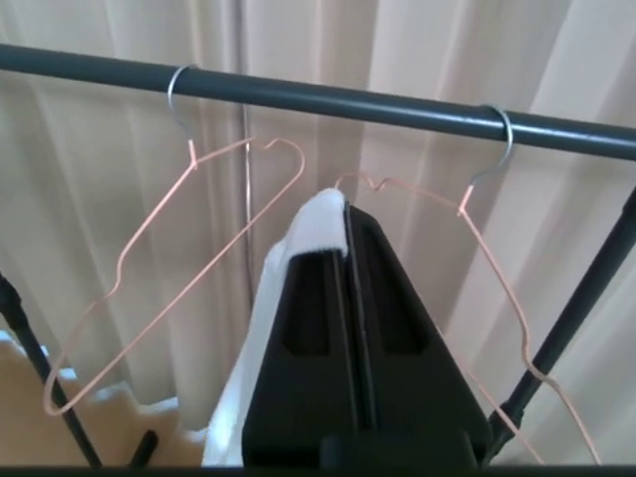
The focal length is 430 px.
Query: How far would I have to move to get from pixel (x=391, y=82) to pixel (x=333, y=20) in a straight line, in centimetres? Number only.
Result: 12.0
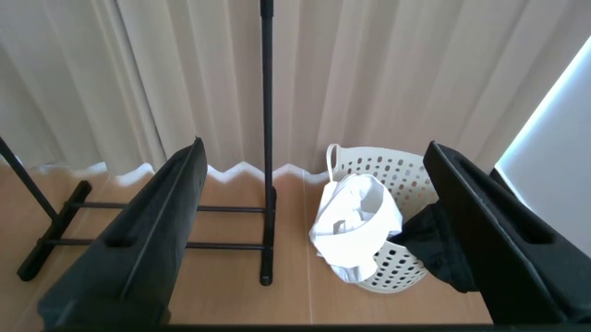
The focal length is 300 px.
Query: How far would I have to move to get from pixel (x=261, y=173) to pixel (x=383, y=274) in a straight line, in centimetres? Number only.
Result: 68.8
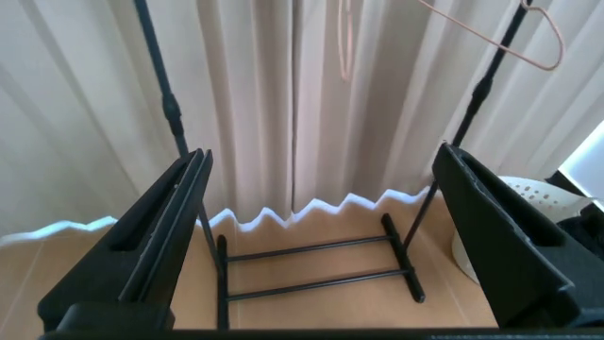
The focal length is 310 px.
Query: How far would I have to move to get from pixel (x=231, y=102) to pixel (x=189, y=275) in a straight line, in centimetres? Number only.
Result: 75.9
